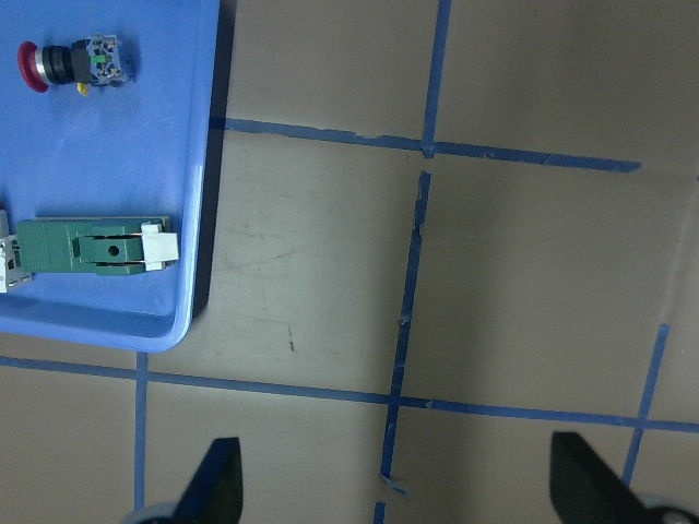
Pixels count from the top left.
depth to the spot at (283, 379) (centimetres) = 48.0
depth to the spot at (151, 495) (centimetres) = 50.6
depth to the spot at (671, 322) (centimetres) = 46.8
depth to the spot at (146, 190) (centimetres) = 43.9
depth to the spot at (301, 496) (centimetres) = 50.6
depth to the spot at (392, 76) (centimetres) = 42.2
